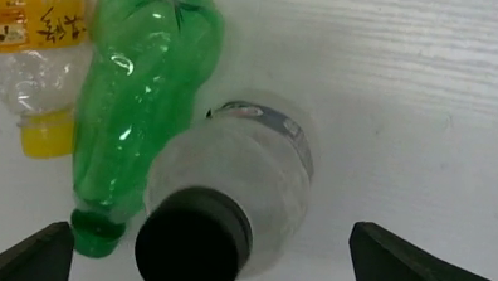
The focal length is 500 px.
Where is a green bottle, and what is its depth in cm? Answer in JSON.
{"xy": [157, 37], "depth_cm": 21.6}
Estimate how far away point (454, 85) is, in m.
0.250
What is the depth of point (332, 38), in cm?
25.7
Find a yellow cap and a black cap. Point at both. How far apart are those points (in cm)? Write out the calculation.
Yellow cap: pixel (47, 134), depth ≈ 26.5 cm
Black cap: pixel (194, 241), depth ≈ 12.7 cm
Gap in the image plane ≈ 9.1 cm
Depth gap = 26.5 - 12.7 = 13.8 cm
Straight-line distance = sqrt(gap in the image plane^2 + depth gap^2) = sqrt(9.1^2 + 13.8^2) = 16.5 cm
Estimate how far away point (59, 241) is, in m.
0.139
